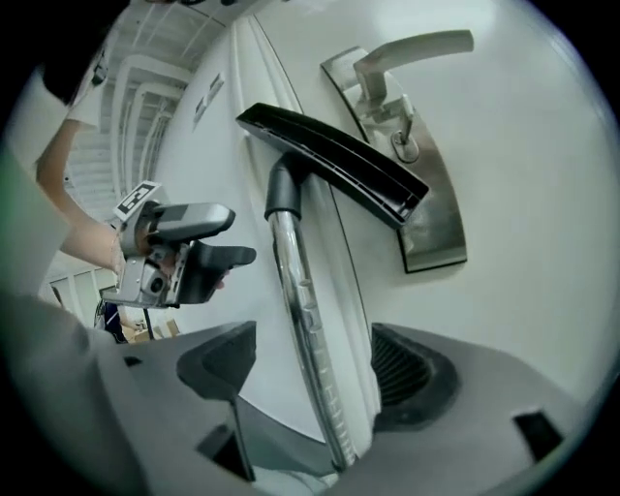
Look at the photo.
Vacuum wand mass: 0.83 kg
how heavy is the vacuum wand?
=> 0.83 kg
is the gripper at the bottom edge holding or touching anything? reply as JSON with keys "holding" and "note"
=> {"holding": null, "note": "chrome wand runs between the jaws, but no clear contact is visible"}
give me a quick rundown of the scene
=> A fisheye wrist view shows a chrome vacuum wand with a black floor head, in front of a white door with a metal lever handle. At the left, a person's arm is visible behind a second gripper-like device with a black and white marker on it. The camera's own gripper jaws show along the bottom edge.
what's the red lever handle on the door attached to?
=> It's silver, not red; on a metal backplate.
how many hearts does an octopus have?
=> An octopus has three hearts.
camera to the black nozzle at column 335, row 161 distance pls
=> 12.9 cm
